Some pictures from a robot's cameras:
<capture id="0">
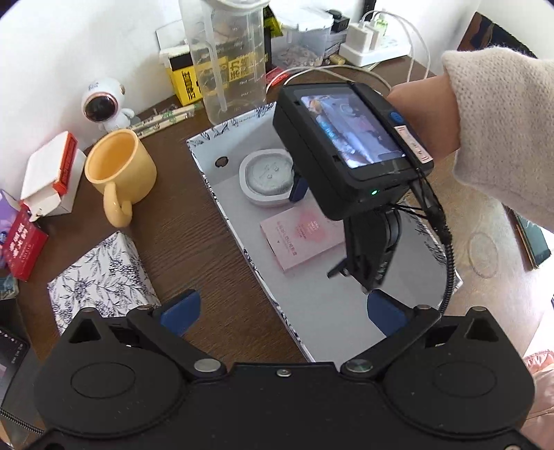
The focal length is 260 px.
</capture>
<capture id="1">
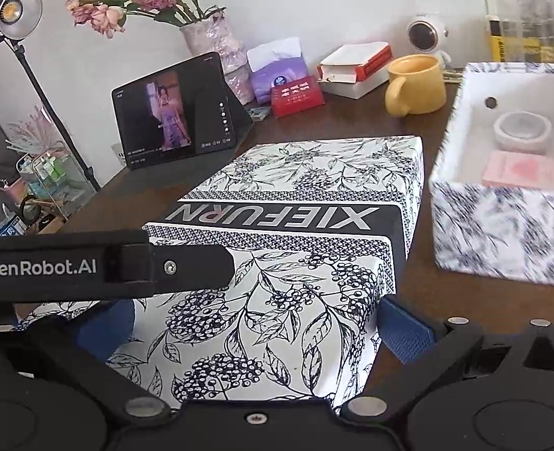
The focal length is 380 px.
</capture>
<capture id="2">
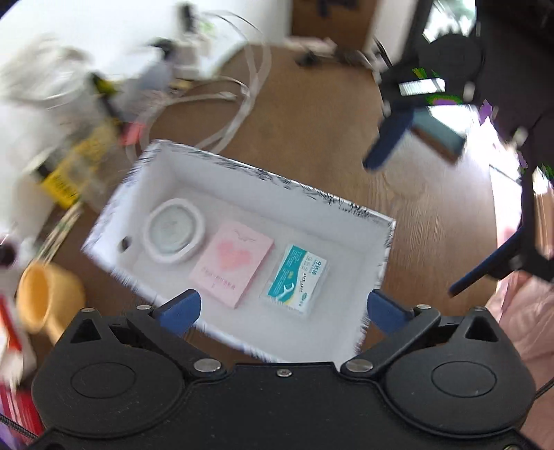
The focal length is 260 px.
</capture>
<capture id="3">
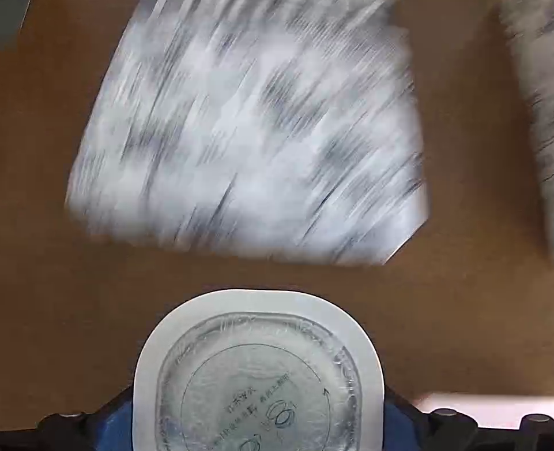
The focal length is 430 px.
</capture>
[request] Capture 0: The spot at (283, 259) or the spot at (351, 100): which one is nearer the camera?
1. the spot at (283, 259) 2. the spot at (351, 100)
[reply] 2. the spot at (351, 100)
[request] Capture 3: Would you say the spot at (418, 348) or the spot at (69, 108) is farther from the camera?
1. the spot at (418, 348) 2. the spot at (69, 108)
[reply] 2. the spot at (69, 108)
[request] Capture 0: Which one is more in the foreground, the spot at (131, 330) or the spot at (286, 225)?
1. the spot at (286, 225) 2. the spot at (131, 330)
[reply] 2. the spot at (131, 330)
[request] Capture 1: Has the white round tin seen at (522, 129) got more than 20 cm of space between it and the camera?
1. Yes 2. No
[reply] 1. Yes
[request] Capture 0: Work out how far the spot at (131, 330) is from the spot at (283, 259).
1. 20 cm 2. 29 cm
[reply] 1. 20 cm
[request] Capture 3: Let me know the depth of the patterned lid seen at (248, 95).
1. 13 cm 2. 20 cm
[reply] 2. 20 cm
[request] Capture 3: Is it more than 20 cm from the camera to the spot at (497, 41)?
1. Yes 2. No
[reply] 1. Yes
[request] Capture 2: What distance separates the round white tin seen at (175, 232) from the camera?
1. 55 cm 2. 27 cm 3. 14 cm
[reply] 2. 27 cm
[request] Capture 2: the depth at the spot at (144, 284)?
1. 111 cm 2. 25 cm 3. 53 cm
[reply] 2. 25 cm
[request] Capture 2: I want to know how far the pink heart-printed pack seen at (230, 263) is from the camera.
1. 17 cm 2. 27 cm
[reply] 2. 27 cm
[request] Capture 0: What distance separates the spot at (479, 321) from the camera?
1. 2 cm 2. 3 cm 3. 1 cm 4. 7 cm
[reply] 4. 7 cm
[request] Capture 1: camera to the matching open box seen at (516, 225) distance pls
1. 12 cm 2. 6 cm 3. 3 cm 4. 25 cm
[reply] 4. 25 cm
